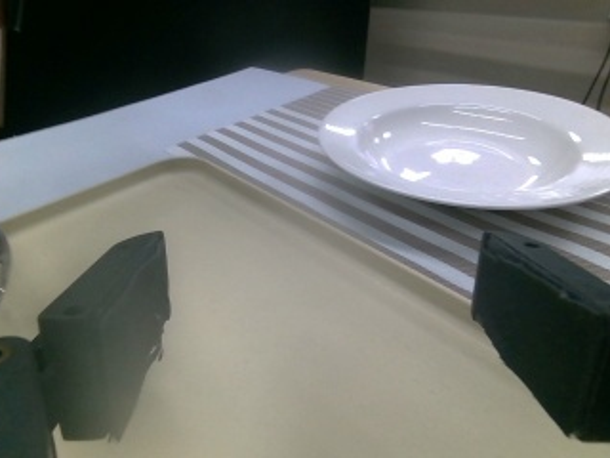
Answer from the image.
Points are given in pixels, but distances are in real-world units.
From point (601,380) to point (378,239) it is 202 mm.
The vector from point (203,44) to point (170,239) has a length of 690 mm.
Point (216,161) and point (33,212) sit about 149 mm from each other.
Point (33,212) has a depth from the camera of 283 mm.
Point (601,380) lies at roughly 63 mm from the camera.
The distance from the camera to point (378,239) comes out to 264 mm.
